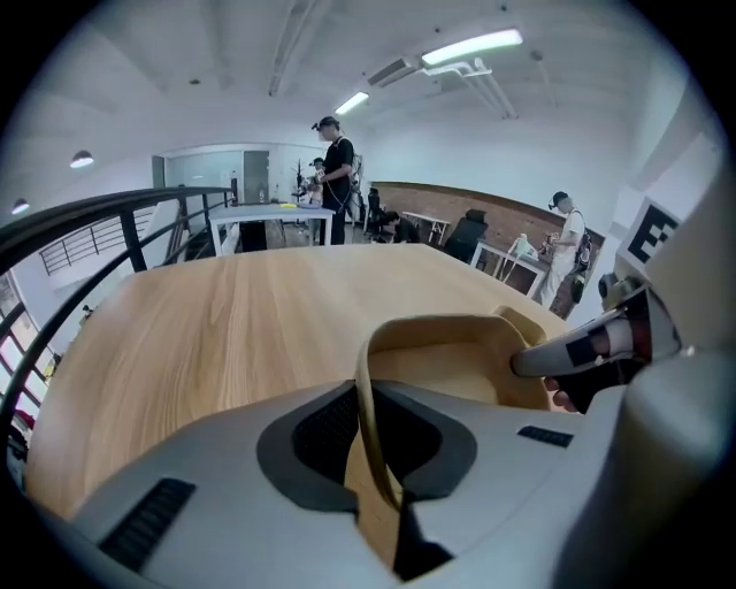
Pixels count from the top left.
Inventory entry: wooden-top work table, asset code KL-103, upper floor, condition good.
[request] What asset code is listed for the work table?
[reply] KL-103
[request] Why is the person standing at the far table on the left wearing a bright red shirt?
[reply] The shirt of the person standing there is black, not red.
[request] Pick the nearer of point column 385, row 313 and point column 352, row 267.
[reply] The nearer one is point column 385, row 313.
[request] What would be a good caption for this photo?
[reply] Robot at a wooden table in a busy workshop
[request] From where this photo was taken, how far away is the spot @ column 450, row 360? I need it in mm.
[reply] Roughly 140 mm.
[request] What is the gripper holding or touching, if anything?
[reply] A tan, open container with a curved rim
